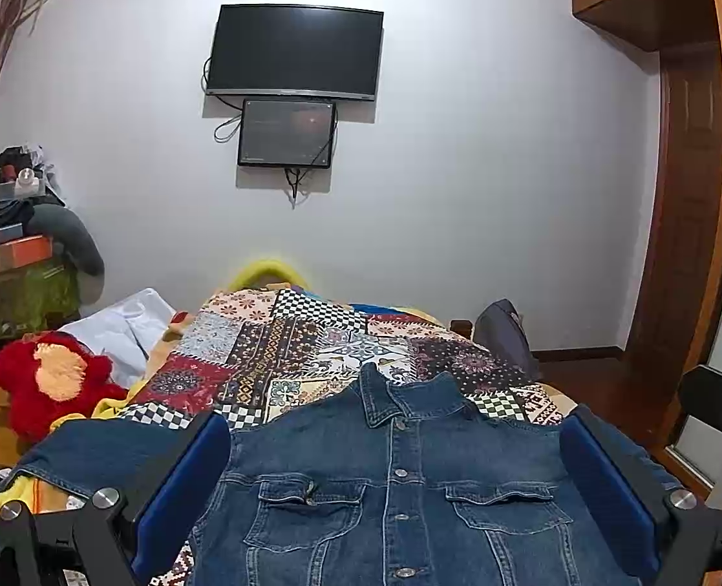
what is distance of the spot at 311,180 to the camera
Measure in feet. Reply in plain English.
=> That's 5.6 feet.
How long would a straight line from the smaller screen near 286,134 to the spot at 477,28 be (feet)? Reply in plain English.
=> That's roughly 3.5 feet.
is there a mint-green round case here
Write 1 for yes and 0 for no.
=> 0
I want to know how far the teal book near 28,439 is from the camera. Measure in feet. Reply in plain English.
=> I can't spot any teal book.
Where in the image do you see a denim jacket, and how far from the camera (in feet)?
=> 400,538, 1.1 feet
